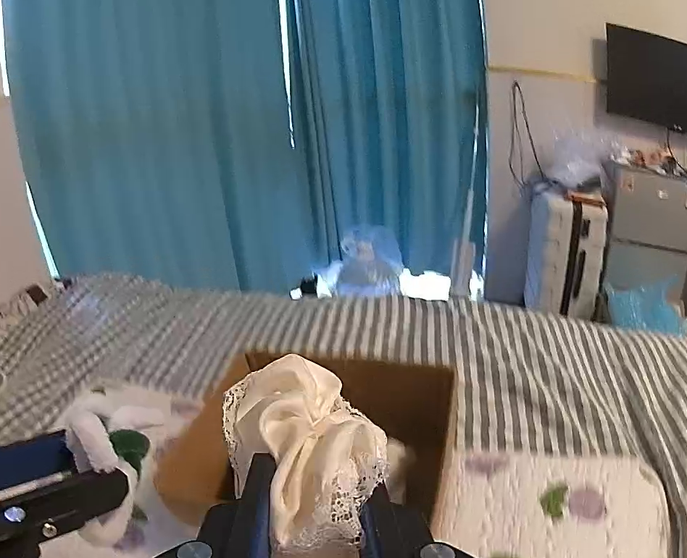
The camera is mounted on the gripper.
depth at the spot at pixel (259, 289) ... 1953 millimetres
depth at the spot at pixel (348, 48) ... 2062 millimetres
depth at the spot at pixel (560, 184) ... 1679 millimetres
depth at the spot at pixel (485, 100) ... 1940 millimetres
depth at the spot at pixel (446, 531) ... 355 millimetres
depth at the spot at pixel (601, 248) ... 1578 millimetres
